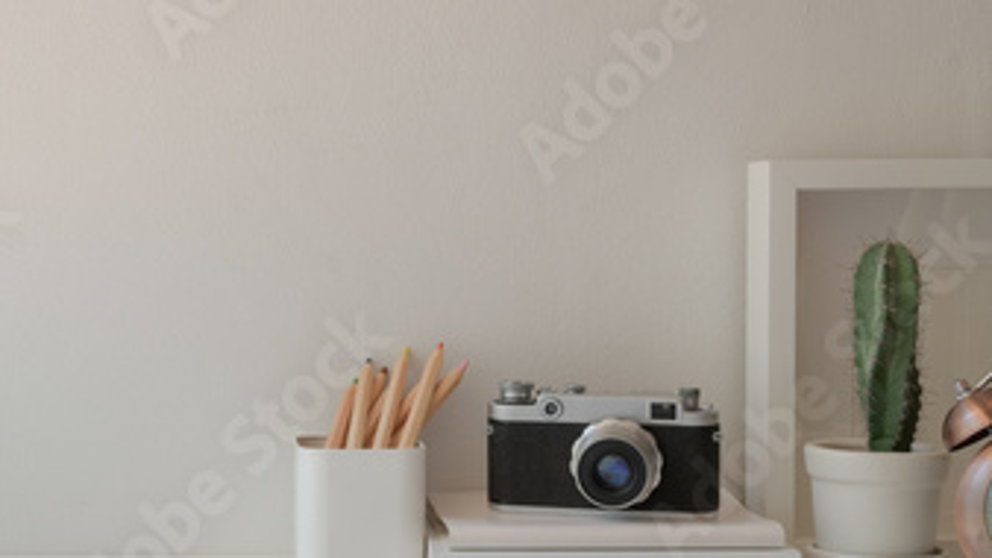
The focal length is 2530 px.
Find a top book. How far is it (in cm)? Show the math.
Position in the image: (597, 527)
Edges: (432, 521), (782, 533)
Span in pixels = sqrt((782 - 432)^2 + (533 - 521)^2) = 350 px
Actual span: about 20.2 cm
Depth = focal length * actual span / span in pixels = 2530 * 20.2 / 350 = 146.0 cm
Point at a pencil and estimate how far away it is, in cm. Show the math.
Position in the image: (421, 400)
Edges: (406, 447), (441, 345)
Span in pixels = sqrt((441 - 406)^2 + (447 - 345)^2) = 108 px
Actual span: about 6.4 cm
Depth = focal length * actual span / span in pixels = 2530 * 6.4 / 108 = 149.9 cm
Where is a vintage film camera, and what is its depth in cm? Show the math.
Position in the image: (603, 450)
Edges: (488, 444), (720, 456)
Span in pixels = sqrt((720 - 488)^2 + (456 - 444)^2) = 232 px
Actual span: about 13.5 cm
Depth = focal length * actual span / span in pixels = 2530 * 13.5 / 232 = 147.2 cm
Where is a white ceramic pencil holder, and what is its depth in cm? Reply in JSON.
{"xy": [359, 512], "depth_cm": 148.1}
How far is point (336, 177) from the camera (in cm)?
156.4
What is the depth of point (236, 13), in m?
1.558
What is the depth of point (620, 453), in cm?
146.2
